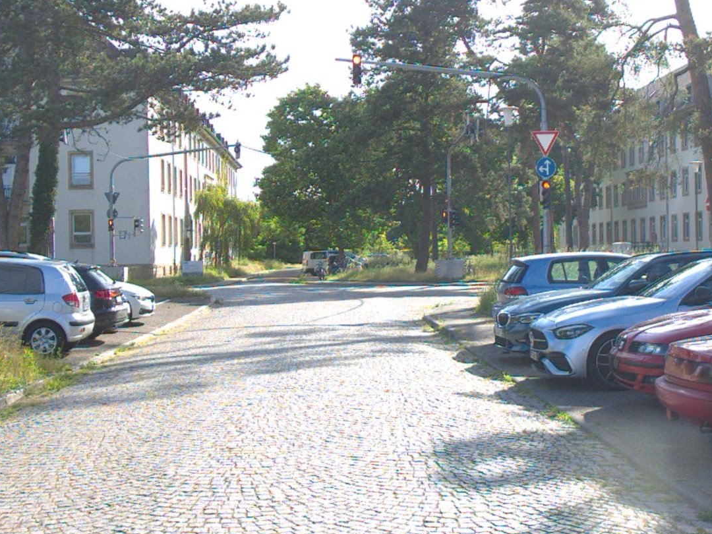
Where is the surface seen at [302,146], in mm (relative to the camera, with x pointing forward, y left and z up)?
(76839, 3842, 8302)

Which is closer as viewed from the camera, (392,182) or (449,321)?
(449,321)

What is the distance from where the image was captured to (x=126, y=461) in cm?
804

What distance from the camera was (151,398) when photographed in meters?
11.9

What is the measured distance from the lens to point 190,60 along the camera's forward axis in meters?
32.7

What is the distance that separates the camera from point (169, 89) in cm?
3570

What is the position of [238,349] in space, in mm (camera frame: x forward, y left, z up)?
(17815, 1961, -1314)

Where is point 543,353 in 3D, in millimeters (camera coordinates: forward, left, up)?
(12600, -2218, -977)

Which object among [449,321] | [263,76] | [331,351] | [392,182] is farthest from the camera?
[392,182]

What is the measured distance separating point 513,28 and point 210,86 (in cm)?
2575

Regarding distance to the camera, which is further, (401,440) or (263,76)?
(263,76)

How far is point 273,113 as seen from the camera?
7715 cm

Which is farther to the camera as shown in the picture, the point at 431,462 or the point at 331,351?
the point at 331,351

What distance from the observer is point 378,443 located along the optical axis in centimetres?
885

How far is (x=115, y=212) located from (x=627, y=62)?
102ft

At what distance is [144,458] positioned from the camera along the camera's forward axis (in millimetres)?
8211

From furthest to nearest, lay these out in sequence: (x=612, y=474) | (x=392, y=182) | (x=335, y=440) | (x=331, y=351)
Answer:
1. (x=392, y=182)
2. (x=331, y=351)
3. (x=335, y=440)
4. (x=612, y=474)

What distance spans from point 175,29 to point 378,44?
2487cm

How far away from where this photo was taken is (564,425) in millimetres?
10014

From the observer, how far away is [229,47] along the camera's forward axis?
122 ft

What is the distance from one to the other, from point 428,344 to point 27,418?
29.9 ft

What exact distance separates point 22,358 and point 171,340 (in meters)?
7.23

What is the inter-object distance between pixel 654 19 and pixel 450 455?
3098cm
